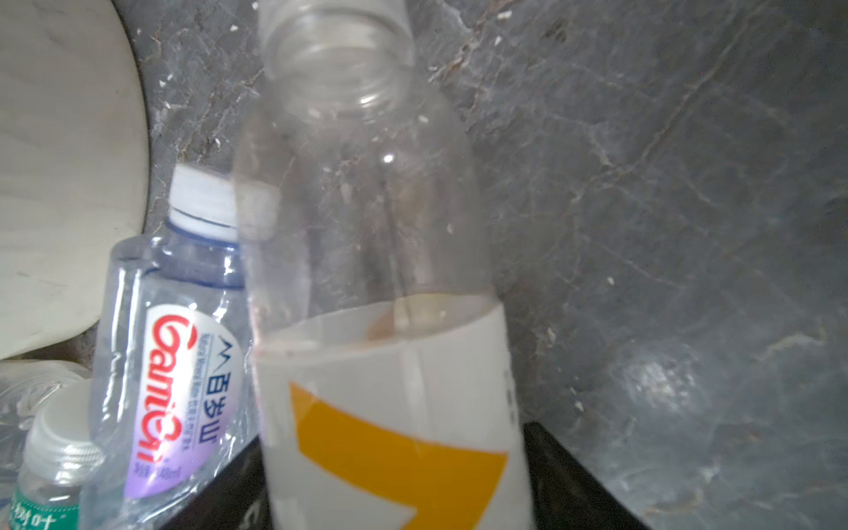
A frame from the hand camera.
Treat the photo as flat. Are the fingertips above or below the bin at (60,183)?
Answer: The fingertips appear below the bin at (60,183) in the photo.
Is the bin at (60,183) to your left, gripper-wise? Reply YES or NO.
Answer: YES.
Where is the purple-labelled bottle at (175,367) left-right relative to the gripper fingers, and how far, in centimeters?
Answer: Roughly 6.6 cm to the left.
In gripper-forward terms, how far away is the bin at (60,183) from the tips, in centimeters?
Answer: The bin at (60,183): 6.1 cm.
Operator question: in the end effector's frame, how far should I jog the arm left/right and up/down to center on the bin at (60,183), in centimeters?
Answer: It's 13.8 cm to the left and 6.2 cm up.
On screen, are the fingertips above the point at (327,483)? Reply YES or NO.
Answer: YES.
